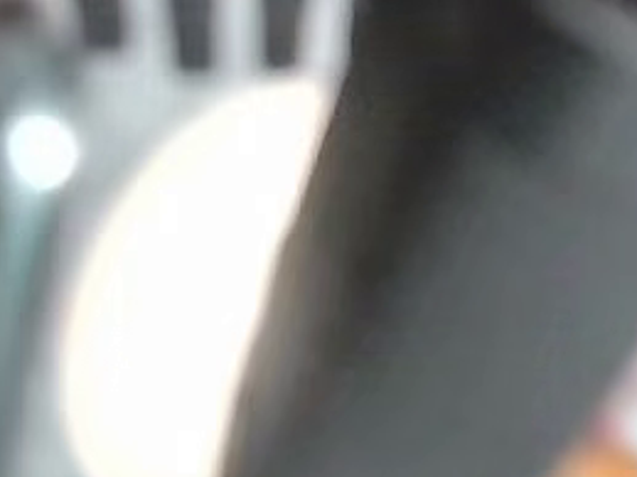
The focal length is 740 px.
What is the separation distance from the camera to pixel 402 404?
0.267 ft

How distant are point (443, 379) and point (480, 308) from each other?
0.035 ft

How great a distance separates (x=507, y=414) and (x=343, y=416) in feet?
0.055

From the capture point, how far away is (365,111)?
64mm

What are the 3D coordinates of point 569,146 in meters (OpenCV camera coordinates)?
(0.018, -0.007, 0.054)

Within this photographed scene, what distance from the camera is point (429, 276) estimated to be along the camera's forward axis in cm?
7.1

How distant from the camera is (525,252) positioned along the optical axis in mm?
67

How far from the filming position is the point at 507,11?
0.056 meters

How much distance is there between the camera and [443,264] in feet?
0.227

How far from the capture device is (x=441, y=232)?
0.067 meters

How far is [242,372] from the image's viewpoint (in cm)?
7.9

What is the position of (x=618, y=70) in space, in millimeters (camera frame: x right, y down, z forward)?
(16, -9, 40)

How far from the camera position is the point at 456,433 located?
84mm

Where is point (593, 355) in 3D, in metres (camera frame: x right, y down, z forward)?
(0.022, 0.009, 0.065)

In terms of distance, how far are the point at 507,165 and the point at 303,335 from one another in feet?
0.098
